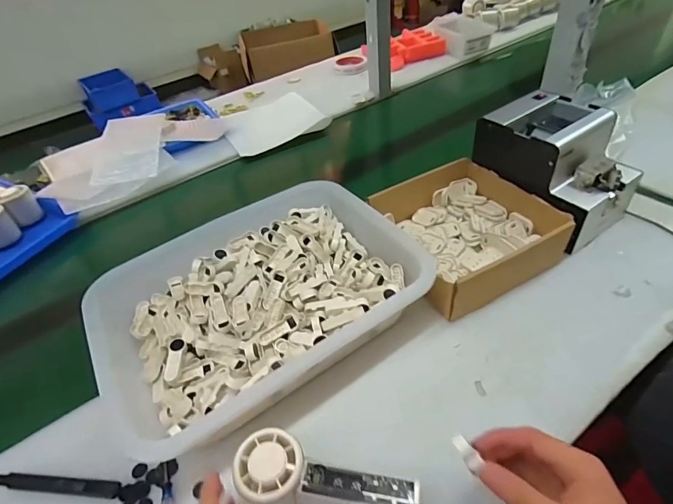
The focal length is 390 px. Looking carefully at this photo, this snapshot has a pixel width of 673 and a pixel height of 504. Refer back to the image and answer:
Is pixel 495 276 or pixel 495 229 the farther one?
pixel 495 229

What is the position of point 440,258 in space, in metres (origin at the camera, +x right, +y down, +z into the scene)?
(0.139, 0.009, 0.526)

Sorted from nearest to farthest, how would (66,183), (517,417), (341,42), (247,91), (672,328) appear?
(517,417)
(672,328)
(66,183)
(247,91)
(341,42)

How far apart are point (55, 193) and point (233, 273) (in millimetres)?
507

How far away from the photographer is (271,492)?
314 millimetres

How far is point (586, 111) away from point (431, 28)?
0.767 meters

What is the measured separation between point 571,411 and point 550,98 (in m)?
0.424

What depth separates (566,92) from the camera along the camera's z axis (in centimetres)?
61.8

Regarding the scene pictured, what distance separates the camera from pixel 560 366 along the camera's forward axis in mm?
423

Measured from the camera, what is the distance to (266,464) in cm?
32.6

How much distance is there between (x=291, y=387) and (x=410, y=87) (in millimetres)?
974

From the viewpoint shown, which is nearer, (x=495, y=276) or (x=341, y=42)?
(x=495, y=276)

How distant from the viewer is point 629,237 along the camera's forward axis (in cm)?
54.0

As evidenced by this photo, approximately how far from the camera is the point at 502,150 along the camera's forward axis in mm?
539

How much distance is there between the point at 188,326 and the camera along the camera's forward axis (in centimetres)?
44.9

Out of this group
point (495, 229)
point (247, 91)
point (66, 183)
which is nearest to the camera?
point (495, 229)

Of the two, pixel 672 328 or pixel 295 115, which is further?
pixel 295 115

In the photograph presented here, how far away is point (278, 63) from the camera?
101.96 inches

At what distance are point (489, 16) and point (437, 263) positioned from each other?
1.041 metres

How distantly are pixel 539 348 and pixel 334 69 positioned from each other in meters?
0.923

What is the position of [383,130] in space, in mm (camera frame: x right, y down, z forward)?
(128, -333, 1083)

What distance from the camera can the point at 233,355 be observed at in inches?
17.28

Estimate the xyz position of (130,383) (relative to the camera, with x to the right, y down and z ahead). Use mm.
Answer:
(-208, 133, 399)
